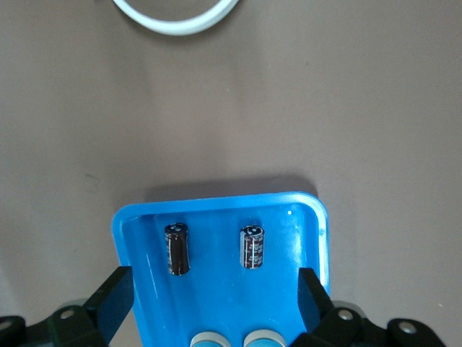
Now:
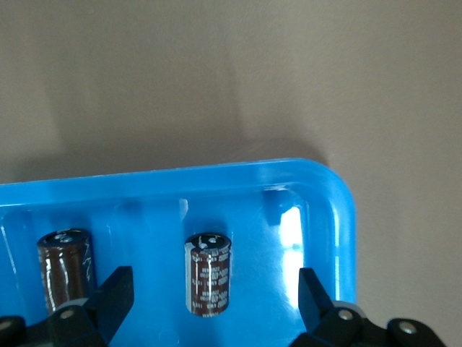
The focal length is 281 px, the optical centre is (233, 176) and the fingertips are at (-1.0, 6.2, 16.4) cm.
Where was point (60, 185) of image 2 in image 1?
[170, 204]
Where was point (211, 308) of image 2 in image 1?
[254, 264]
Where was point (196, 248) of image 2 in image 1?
[247, 234]
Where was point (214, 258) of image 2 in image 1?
[256, 239]
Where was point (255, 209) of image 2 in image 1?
[276, 213]
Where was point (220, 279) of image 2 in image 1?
[259, 250]
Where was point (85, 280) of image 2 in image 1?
[186, 250]
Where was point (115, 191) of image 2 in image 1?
[200, 207]
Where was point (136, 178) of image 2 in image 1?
[211, 201]
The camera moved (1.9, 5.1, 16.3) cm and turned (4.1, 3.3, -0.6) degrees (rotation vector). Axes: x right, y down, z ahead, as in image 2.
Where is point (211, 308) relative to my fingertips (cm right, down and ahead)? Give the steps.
In image 1: (254, 264)
Lens distortion: small
Corrected for the turn = (254, 264) rotated by (-4.1, -3.3, 0.6) degrees = (237, 287)
Shift in x = 237 - 211 = 26 px
Pixels from centre = 237 - 233 = 4 px
Depth = (focal length * move right - pixels from centre * move ahead) / shift = (281 * 1.9 - 4 * 16.3) / 26 = (533.9 - 65.2) / 26 = 468.7 / 26 = 18.0 cm
Right of the camera = (x - centre x) * depth / focal length = (211 - 233) * 18.0 / 281 = -1.4 cm
Down from the camera = (y - centre y) * depth / focal length = (308 - 176) * 18.0 / 281 = 8.5 cm
From the fingertips = (right, down, depth) - fingertips = (-1.4, 8.5, 18.0) - (-1.0, 6.2, 16.4) = (-0.4, 2.3, 1.6) cm
Between the fingers? no
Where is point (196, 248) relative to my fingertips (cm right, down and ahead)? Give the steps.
In image 1: (247, 234)
Lens distortion: small
Corrected for the turn = (247, 234) rotated by (-4.1, -3.3, 0.6) degrees = (230, 255)
Shift in x = 230 - 196 = 34 px
Pixels from centre = 230 - 233 = -3 px
Depth = (focal length * move right - pixels from centre * move ahead) / shift = (281 * 1.9 - (-3) * 16.3) / 34 = (533.9 - (-48.9)) / 34 = 582.8 / 34 = 17.1 cm
Right of the camera = (x - centre x) * depth / focal length = (196 - 233) * 17.1 / 281 = -2.3 cm
Down from the camera = (y - centre y) * depth / focal length = (248 - 176) * 17.1 / 281 = 4.4 cm
From the fingertips = (right, down, depth) - fingertips = (-2.3, 4.4, 17.1) - (-1.0, 6.2, 16.4) = (-1.3, -1.8, 0.7) cm
Between the fingers? no
